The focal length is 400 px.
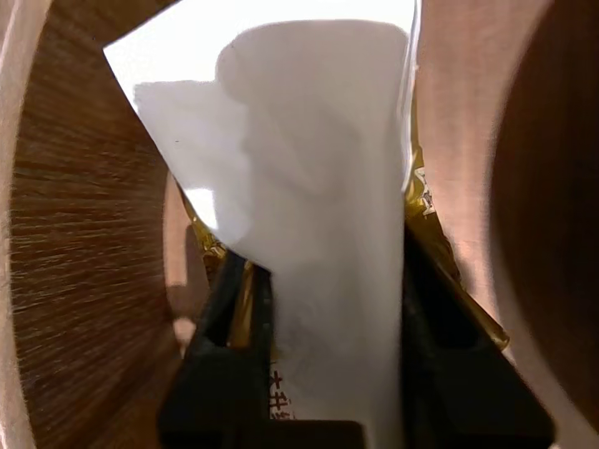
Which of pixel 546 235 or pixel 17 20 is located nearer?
pixel 17 20

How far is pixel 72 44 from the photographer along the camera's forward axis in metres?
0.119

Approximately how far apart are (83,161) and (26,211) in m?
0.028

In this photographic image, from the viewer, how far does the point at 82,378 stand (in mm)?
131

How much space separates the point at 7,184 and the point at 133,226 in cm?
6.2

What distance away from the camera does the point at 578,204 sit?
180 mm

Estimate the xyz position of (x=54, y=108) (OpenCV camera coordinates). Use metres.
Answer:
(-0.076, -0.036, 0.119)

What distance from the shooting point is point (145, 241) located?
0.580ft

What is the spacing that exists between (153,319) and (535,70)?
0.203 m

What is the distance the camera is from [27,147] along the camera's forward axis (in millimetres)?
112

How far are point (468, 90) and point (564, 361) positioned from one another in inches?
5.03

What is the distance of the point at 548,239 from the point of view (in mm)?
182

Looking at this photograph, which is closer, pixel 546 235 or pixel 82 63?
pixel 82 63

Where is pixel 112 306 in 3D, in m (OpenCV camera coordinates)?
(-0.073, 0.032, 0.153)

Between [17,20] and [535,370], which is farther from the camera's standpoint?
[535,370]

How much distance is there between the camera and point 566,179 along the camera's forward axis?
0.180m

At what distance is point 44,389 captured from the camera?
11.5 cm

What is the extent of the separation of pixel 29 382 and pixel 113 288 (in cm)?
4.9

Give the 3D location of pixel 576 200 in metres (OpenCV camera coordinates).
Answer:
(0.120, -0.010, 0.180)

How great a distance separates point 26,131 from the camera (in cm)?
11.0

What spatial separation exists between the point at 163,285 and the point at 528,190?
0.174 meters
